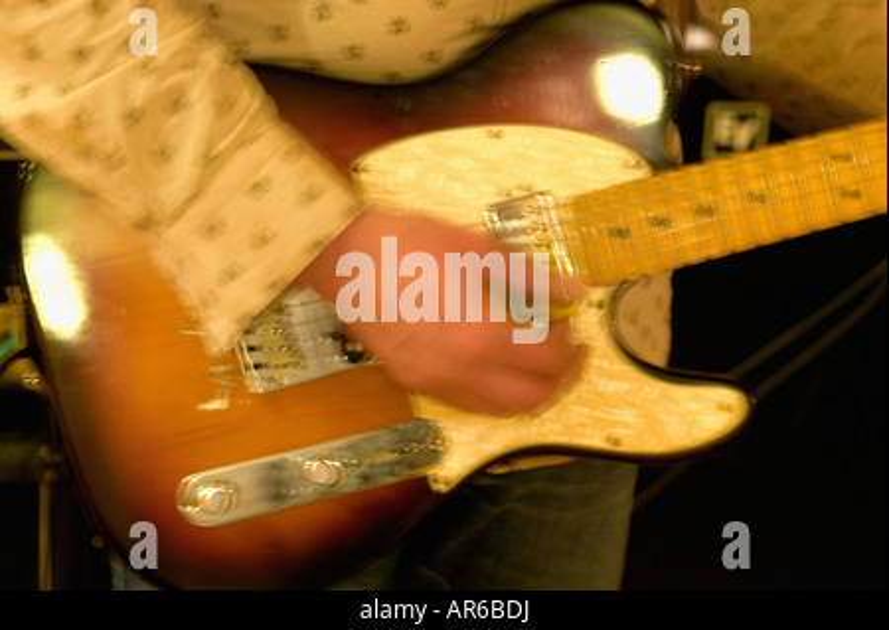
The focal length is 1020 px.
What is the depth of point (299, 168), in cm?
53.1
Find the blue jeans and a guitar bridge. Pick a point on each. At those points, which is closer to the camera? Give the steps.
Blue jeans: at (504, 538), depth: about 70.0 cm
Guitar bridge: at (295, 344), depth: about 58.8 cm
Compare the depths: 58.8 < 70.0
Closer to the camera: guitar bridge
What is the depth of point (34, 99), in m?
0.500
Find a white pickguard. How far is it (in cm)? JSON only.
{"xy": [611, 372], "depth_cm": 61.1}
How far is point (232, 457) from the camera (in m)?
0.585
